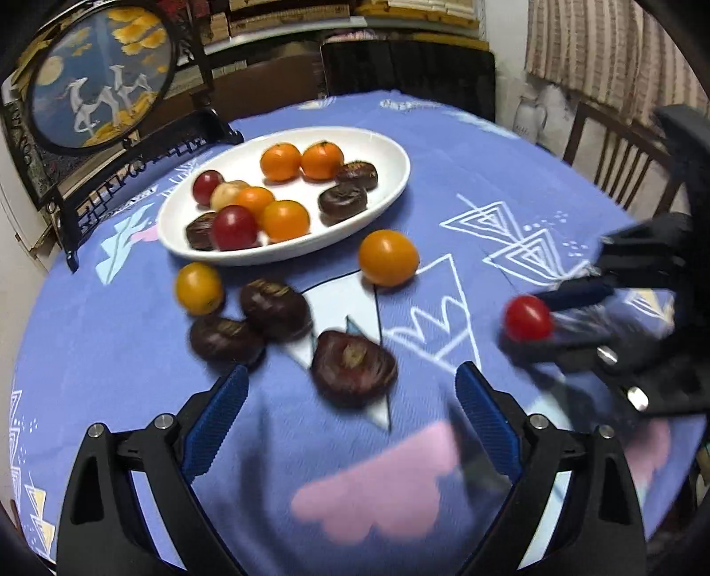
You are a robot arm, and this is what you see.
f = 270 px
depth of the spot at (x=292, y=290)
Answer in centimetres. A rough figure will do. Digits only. 16
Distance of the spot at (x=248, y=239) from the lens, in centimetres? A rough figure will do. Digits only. 18
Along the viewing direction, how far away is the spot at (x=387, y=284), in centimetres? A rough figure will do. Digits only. 17
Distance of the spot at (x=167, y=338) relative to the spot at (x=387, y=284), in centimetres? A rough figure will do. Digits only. 16
